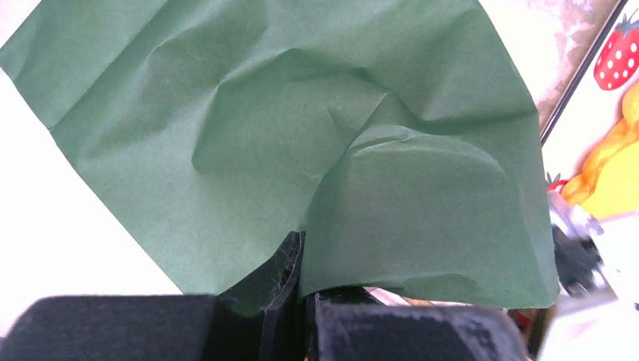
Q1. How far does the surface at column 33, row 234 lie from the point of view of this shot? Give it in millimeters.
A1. 332 millimeters

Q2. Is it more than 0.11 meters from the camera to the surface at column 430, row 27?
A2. Yep

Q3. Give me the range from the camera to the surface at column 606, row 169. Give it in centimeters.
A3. 26.6 centimeters

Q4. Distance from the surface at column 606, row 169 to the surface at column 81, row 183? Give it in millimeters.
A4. 475 millimeters

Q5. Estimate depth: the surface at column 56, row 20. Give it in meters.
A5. 0.263 meters

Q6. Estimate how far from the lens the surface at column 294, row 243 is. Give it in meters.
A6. 0.124 meters

